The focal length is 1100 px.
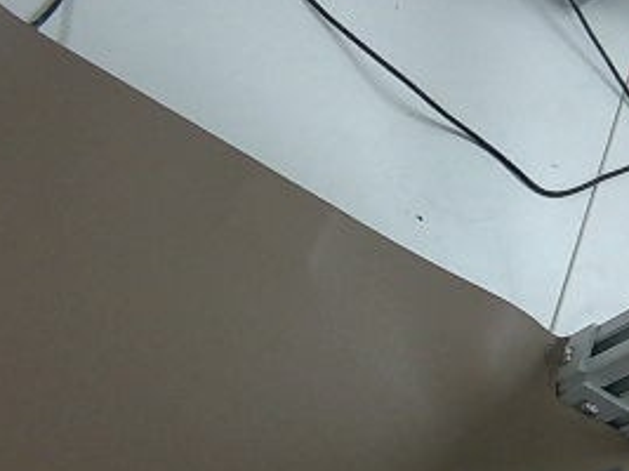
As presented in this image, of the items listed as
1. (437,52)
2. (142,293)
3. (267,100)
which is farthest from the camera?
(437,52)

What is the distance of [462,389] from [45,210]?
186mm

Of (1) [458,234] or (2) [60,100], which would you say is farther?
(1) [458,234]

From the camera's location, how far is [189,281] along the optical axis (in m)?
0.449

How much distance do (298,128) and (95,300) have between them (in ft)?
0.741

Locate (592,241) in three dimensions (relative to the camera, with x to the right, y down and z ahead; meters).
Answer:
(0.175, 0.003, 0.678)

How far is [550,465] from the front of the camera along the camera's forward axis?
0.475m

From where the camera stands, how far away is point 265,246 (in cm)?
46.7

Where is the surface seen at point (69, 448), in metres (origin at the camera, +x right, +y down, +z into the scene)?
(-0.087, 0.077, 0.407)

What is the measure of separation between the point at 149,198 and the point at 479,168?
0.269m

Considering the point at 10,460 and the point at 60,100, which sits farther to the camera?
the point at 60,100

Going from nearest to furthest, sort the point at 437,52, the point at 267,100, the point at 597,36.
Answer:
the point at 267,100 → the point at 437,52 → the point at 597,36

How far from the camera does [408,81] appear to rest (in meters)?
0.655

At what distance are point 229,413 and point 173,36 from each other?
0.859ft

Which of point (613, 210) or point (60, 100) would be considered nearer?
point (60, 100)

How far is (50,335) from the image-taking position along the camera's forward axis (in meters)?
0.421

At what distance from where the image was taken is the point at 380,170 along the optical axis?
0.637 m

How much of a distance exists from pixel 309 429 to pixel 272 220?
0.091 m

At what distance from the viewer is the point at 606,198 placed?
2.281 ft

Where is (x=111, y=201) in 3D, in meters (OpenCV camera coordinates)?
(-0.079, -0.013, 0.449)

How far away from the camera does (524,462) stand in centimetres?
47.2

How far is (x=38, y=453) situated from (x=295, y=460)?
95 mm

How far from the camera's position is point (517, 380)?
48.5cm
